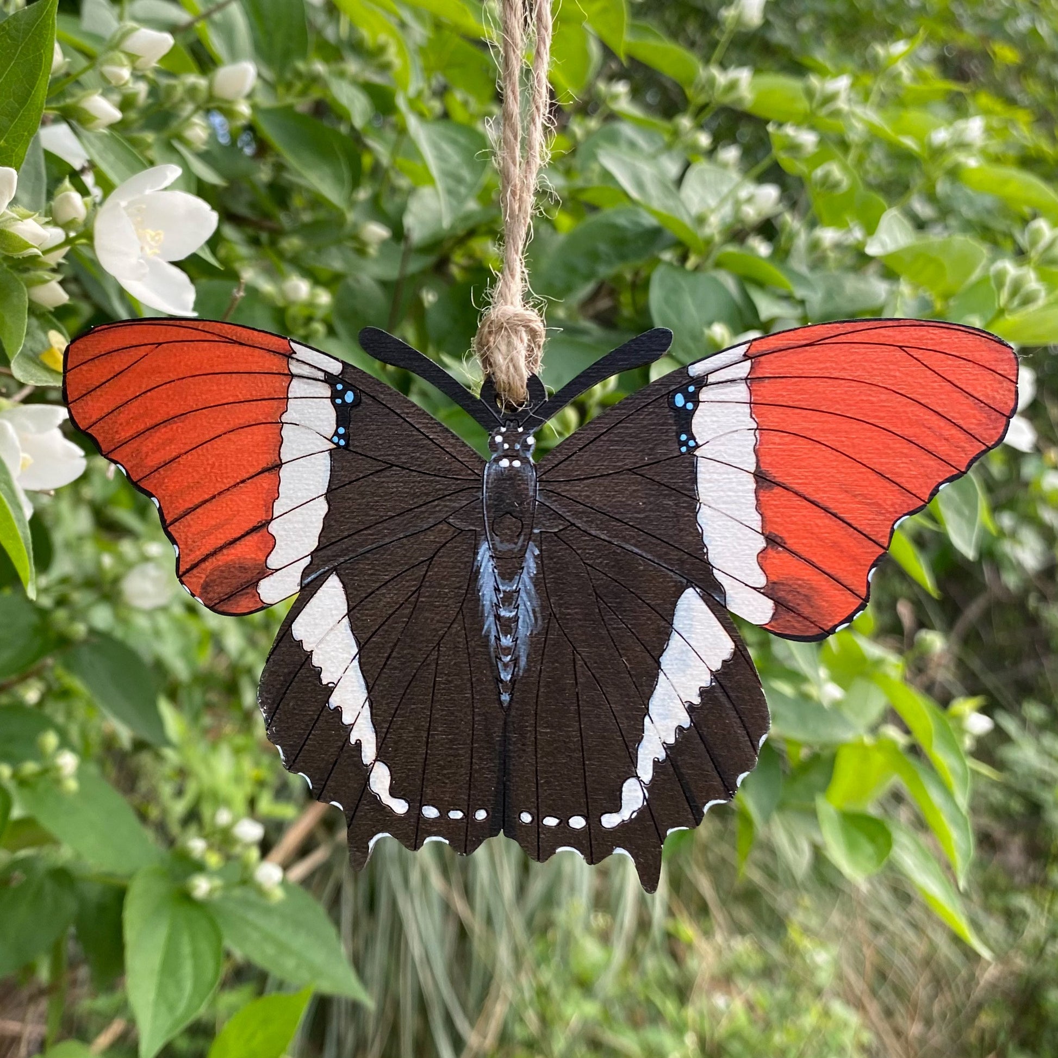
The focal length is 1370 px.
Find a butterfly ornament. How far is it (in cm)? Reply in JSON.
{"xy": [531, 556], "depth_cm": 17.3}
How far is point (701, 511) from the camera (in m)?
0.172
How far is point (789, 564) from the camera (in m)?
0.171
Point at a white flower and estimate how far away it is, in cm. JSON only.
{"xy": [153, 238], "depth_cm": 18.4}
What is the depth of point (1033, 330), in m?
0.224
